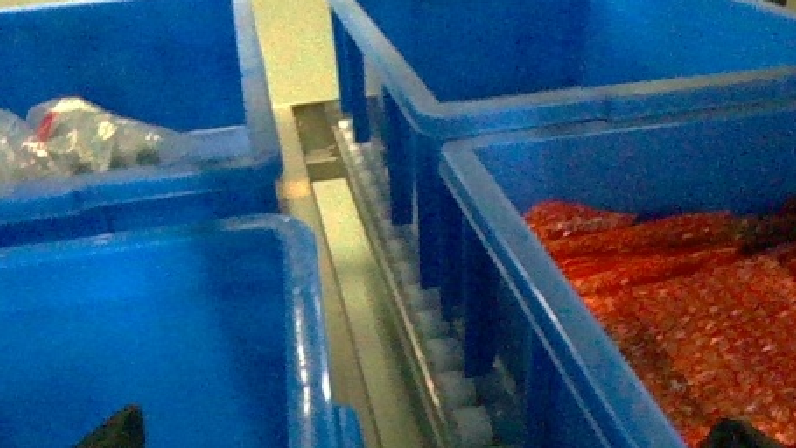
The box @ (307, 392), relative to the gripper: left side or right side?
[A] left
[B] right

A

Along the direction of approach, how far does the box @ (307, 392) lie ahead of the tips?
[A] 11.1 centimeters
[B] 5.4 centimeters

A

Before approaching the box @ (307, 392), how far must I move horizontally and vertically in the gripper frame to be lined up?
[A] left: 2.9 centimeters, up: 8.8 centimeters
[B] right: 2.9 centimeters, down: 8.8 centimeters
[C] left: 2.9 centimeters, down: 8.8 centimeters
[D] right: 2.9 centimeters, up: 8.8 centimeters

C

